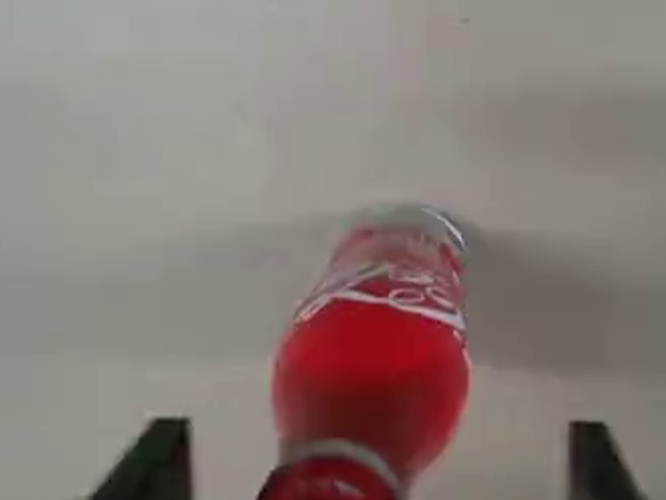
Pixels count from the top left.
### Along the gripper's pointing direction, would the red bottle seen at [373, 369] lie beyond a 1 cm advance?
Yes.

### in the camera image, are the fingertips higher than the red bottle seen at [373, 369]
No.

